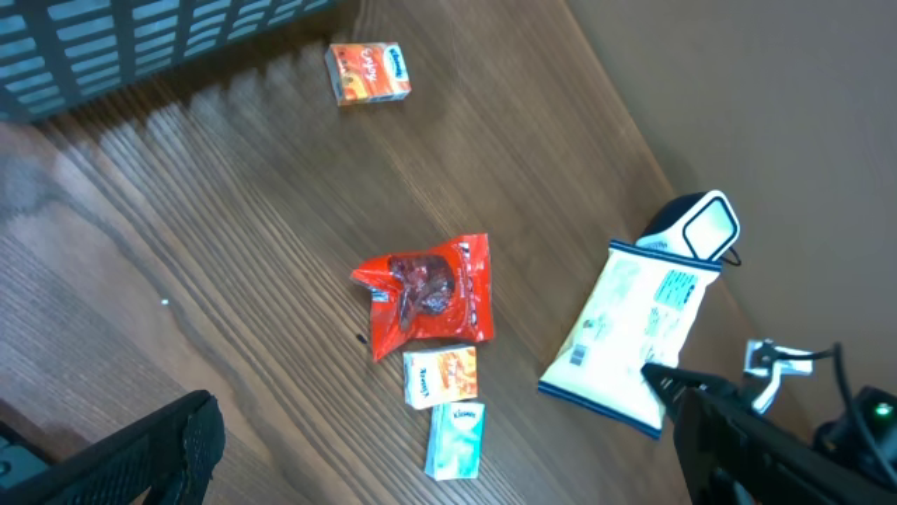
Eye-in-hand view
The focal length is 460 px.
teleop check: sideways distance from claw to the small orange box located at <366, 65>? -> Left: 80 mm.
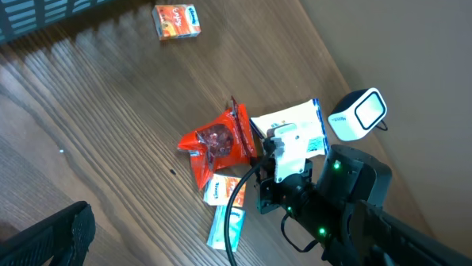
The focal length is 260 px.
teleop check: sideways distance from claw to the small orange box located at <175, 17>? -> Left: 80 mm.
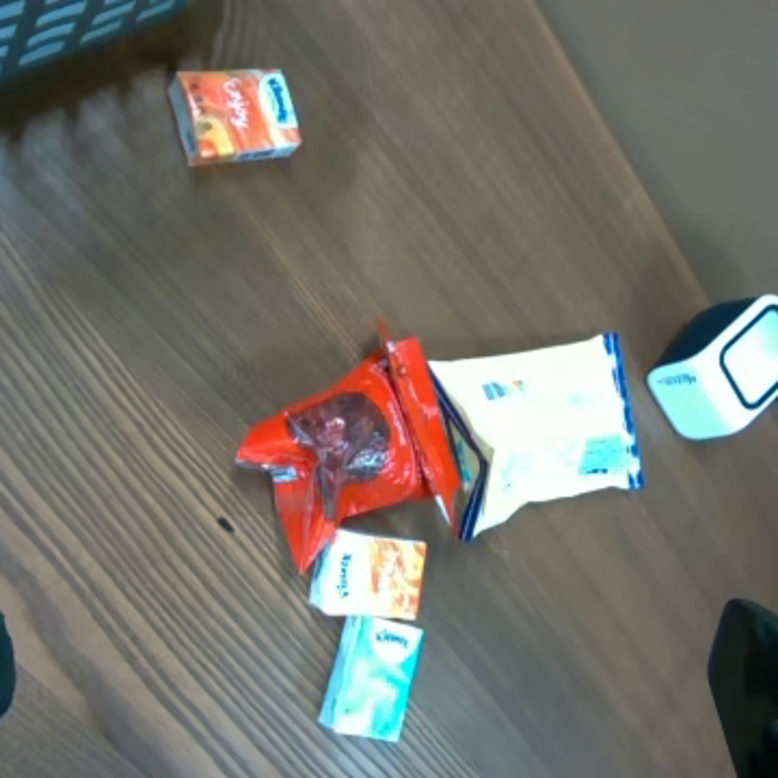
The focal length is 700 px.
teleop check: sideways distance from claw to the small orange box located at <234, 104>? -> Left: 80 mm.
